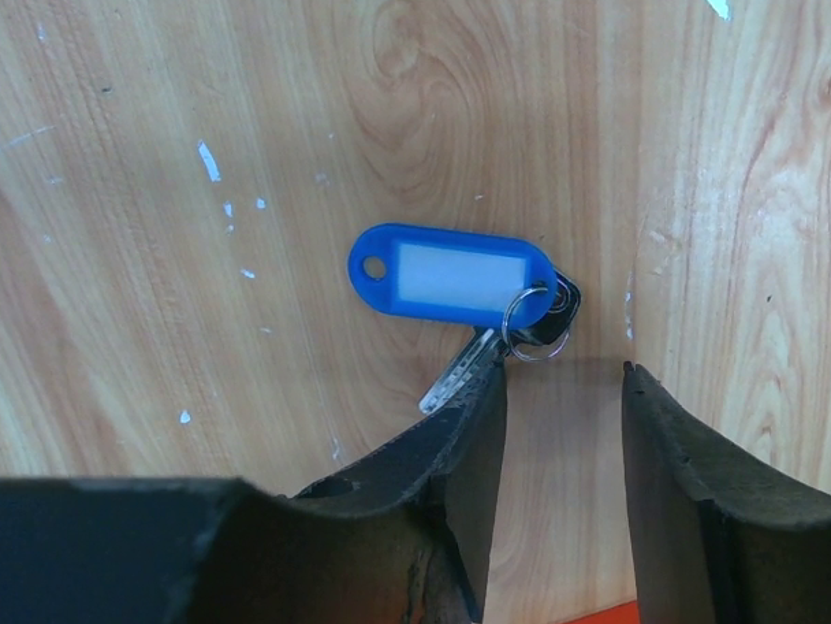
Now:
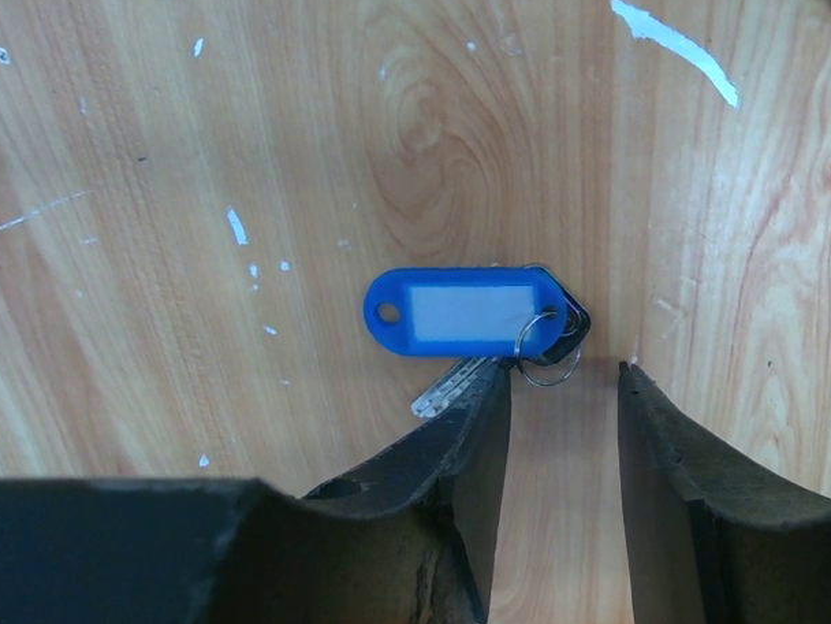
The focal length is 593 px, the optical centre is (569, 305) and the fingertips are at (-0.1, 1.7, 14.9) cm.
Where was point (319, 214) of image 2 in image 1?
[294, 146]
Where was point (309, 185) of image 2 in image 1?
[282, 113]
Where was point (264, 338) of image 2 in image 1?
[242, 283]
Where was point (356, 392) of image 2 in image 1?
[340, 340]
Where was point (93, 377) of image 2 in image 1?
[66, 329]
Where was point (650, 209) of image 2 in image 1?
[640, 133]
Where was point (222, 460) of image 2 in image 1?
[204, 415]
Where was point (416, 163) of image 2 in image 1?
[393, 88]
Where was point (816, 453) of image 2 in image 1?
[820, 395]
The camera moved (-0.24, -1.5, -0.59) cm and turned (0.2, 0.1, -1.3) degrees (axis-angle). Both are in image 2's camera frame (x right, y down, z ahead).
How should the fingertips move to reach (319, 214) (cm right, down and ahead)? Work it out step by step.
Match in image 1: (294, 146)
Lens distortion: small
With the camera's turn undone = (294, 146) rotated by (-0.2, -0.1, 1.3) degrees = (297, 142)
Disparity in y = 142 − 214 = -72 px
Pixels from centre = 142 − 305 = -163 px
Depth = (focal length × move down − pixels from centre × move ahead) / disparity = (593 × (-1.5) − (-163) × (-0.59)) / (-72) = (-889.5 − 96.17) / (-72) = -985.67 / (-72) = 13.7 cm
Right of the camera = (x − centre x) × depth / focal length = (319 − 569) × 13.7 / 593 = -5.8 cm
Down from the camera = (y − centre y) × depth / focal length = (214 − 305) × 13.7 / 593 = -2.1 cm
Offset = (right, down, depth) − fingertips = (-5.8, -2.1, 13.7) − (-0.1, 1.7, 14.9) = (-5.7, -3.8, -1.2) cm
Between the fingers? no
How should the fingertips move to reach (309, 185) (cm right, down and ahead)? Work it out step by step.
Match in image 1: (282, 113)
Lens distortion: small
With the camera's turn undone = (282, 113) rotated by (-0.2, -0.1, 1.3) degrees = (285, 109)
Disparity in y = 109 − 185 = -76 px
Pixels from centre = 109 − 305 = -196 px
Depth = (focal length × move down − pixels from centre × move ahead) / disparity = (593 × (-1.5) − (-196) × (-0.59)) / (-76) = (-889.5 − 115.64) / (-76) = -1005.14 / (-76) = 13.2 cm
Right of the camera = (x − centre x) × depth / focal length = (309 − 569) × 13.2 / 593 = -5.8 cm
Down from the camera = (y − centre y) × depth / focal length = (185 − 305) × 13.2 / 593 = -2.7 cm
Offset = (right, down, depth) − fingertips = (-5.8, -2.7, 13.2) − (-0.1, 1.7, 14.9) = (-5.7, -4.4, -1.7) cm
Between the fingers? no
